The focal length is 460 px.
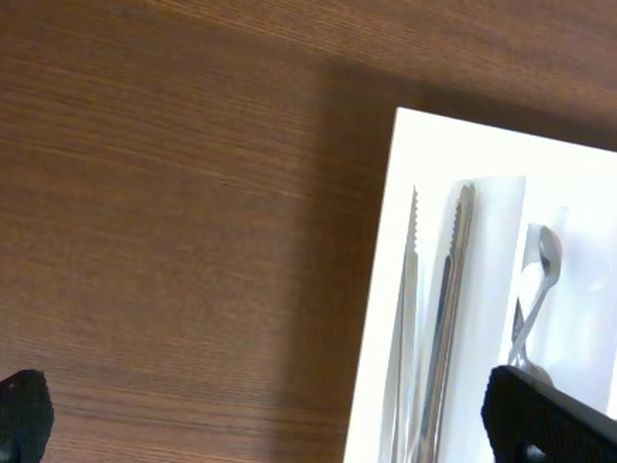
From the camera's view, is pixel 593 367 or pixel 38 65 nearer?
pixel 38 65

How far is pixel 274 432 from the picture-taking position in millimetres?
309

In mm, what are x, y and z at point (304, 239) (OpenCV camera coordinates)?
(-4, 5, 313)

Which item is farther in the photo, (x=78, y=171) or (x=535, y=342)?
(x=535, y=342)

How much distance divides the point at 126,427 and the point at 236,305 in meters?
0.105

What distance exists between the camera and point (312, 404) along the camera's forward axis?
1.034ft

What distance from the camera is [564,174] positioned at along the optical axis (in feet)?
0.982

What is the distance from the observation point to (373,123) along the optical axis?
322 millimetres

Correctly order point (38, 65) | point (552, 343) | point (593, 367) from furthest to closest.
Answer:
point (552, 343)
point (593, 367)
point (38, 65)

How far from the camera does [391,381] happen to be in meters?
0.329

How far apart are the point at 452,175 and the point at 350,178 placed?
6.8 centimetres

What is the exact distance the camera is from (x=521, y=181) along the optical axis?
11.72 inches

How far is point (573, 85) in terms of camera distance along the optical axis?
14.04 inches

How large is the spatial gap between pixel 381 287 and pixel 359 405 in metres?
0.070

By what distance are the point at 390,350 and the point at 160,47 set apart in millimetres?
257

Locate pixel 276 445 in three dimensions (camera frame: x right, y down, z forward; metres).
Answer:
(-0.023, 0.145, 0.310)

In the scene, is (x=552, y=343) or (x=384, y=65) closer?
(x=384, y=65)

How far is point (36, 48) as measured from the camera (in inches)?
10.65

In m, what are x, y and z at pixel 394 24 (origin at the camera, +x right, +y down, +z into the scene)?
(0.059, -0.144, 0.324)

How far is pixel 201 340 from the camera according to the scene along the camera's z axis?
29.7 centimetres

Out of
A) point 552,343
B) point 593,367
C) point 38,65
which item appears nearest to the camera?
point 38,65

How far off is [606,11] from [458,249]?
216mm

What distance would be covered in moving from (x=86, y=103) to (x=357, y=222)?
0.635ft
